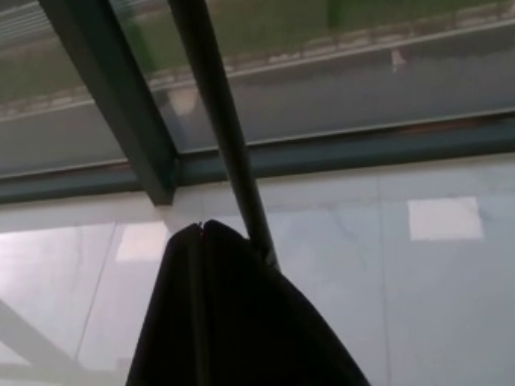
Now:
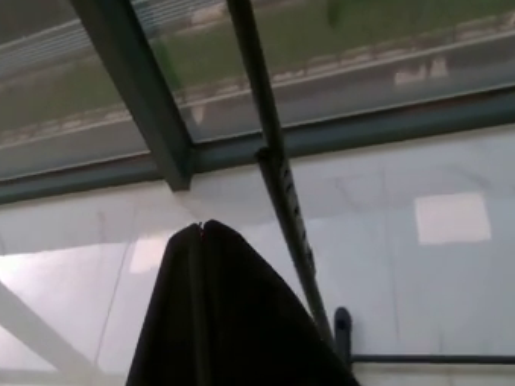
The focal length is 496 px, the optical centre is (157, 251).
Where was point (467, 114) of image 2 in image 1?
[472, 136]
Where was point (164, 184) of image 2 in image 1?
[145, 196]
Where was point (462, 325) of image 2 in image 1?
[458, 377]
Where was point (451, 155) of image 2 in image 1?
[454, 181]
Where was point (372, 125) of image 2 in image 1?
[371, 142]
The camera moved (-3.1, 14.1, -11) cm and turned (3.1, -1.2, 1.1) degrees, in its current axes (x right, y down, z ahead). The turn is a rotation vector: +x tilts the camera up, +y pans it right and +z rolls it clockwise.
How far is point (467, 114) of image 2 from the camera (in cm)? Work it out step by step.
Match in image 1: (472, 136)
Lens distortion: small
Without the rotation = (472, 136) rotated by (-3.1, 1.2, -1.1) degrees = (481, 156)
Shift in y = 156 - 114 = 42 px
Pixels from centre = 156 - 251 = -95 px
Depth = (focal length · move down - pixels from centre · move ahead) / shift = (496 · 14.1 - (-95) · (-11)) / 42 = (6993.6 - 1045) / 42 = 5948.6 / 42 = 141.6 cm
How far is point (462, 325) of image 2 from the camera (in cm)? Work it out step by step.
Match in image 1: (458, 377)
Lens distortion: small
Without the rotation = (458, 377) rotated by (-3.1, 1.2, -1.1) degrees = (480, 402)
Shift in y = 402 - 325 = 77 px
Pixels from centre = 402 - 251 = 151 px
Depth = (focal length · move down - pixels from centre · move ahead) / shift = (496 · 14.1 - 151 · (-11)) / 77 = (6993.6 - (-1661)) / 77 = 8654.6 / 77 = 112.4 cm
